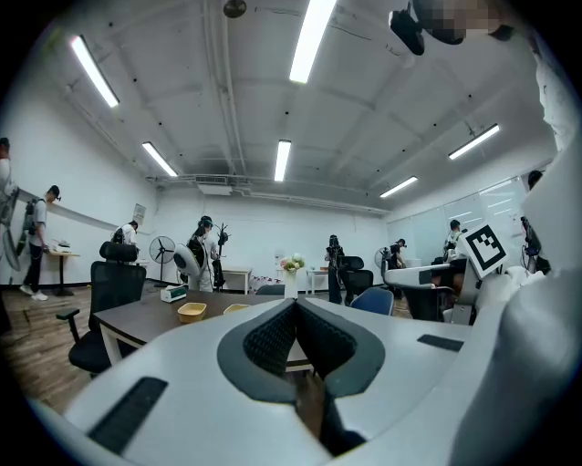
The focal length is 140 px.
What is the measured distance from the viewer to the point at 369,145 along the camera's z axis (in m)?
2.730

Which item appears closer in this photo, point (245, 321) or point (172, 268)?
point (245, 321)

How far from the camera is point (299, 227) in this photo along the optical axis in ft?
13.433

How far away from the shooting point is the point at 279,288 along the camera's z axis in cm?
137.7

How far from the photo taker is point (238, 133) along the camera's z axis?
7.434 ft

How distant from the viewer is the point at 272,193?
11.814 ft

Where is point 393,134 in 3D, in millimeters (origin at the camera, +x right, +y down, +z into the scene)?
(2302, -2213, 2261)

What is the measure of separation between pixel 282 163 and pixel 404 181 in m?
2.938

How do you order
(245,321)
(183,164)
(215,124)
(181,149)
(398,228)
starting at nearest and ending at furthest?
(245,321)
(215,124)
(181,149)
(183,164)
(398,228)

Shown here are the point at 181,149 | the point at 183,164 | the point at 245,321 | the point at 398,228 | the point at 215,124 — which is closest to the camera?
the point at 245,321

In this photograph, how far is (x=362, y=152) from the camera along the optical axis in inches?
118.57

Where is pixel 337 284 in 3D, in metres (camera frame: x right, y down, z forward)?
(1.013, 1.130, 2.855)

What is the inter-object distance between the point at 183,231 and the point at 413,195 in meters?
7.082

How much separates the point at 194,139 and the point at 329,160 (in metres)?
3.357

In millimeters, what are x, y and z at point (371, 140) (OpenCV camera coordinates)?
(1887, -2158, 2592)

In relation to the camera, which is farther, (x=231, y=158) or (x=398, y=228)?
(x=398, y=228)

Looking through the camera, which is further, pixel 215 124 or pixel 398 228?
pixel 398 228

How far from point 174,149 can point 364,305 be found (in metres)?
4.537

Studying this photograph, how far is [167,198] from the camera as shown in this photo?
3.444 metres

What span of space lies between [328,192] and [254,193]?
7.694ft

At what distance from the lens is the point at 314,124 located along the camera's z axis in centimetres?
234.0

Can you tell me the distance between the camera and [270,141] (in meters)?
2.766

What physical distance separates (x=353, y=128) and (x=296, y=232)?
3013 millimetres
